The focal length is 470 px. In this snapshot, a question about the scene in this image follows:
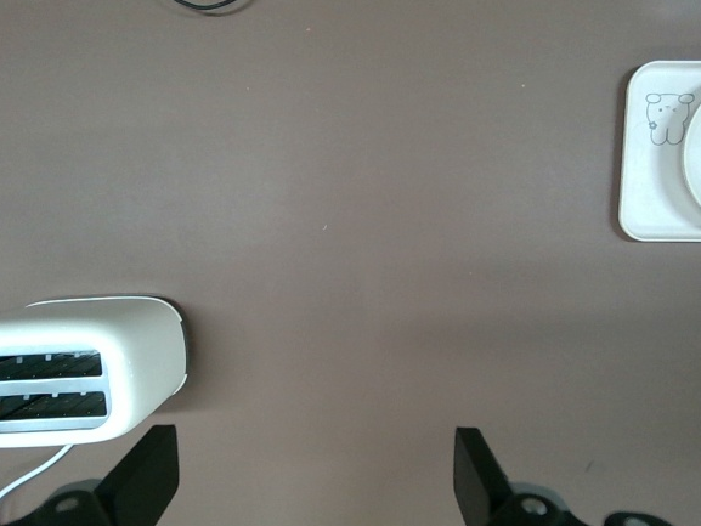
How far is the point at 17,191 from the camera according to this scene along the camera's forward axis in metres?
0.600

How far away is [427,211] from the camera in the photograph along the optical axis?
60.6cm

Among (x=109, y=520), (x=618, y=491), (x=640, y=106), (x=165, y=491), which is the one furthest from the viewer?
(x=618, y=491)

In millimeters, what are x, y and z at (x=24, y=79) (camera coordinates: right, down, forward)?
(-411, -231, 591)

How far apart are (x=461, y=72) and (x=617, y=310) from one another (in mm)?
368

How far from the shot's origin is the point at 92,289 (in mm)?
609

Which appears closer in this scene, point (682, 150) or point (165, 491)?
point (165, 491)

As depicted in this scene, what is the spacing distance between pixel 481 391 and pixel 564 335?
0.131 metres

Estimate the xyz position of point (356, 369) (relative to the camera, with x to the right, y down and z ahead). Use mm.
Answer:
(8, 141, 618)

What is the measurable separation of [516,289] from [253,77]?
1.416ft

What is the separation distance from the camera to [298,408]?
62.1 centimetres

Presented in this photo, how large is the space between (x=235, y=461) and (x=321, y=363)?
179 mm

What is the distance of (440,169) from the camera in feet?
1.978

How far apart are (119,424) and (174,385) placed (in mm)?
109

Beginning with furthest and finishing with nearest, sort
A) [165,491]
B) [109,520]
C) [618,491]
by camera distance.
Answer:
1. [618,491]
2. [165,491]
3. [109,520]

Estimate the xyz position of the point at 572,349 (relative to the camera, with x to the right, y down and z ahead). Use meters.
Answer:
(0.293, 0.114, 0.618)

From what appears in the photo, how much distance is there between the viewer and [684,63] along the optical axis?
58.8cm

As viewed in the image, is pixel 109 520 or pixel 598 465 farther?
pixel 598 465

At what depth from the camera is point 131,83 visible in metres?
0.593

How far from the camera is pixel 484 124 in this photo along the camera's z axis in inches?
23.61

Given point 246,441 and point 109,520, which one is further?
point 246,441

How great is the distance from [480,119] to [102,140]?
18.89 inches

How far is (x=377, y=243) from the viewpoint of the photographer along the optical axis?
0.608 m
